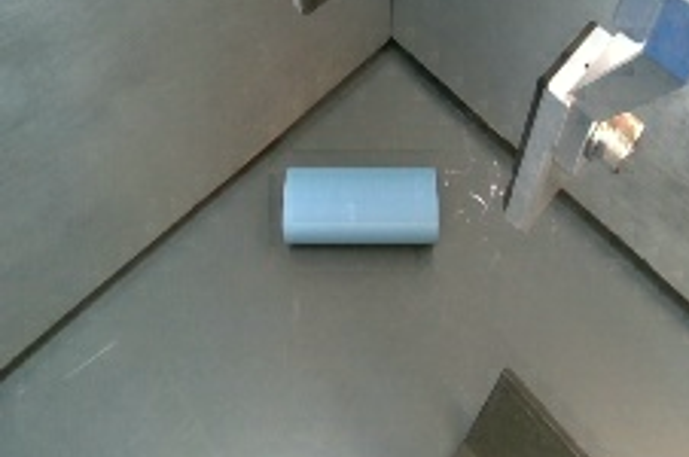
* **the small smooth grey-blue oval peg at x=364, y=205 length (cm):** 10.0
